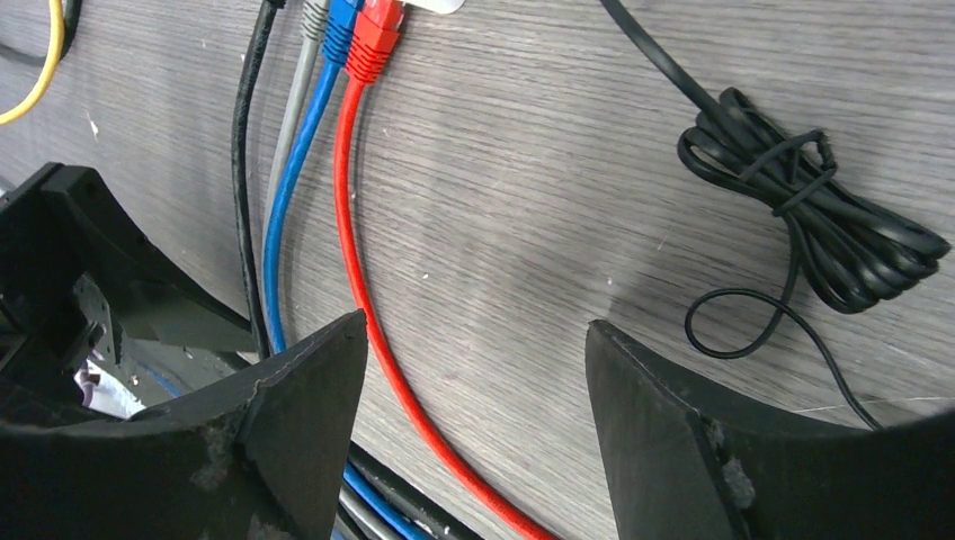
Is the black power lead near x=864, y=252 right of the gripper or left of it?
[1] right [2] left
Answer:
1
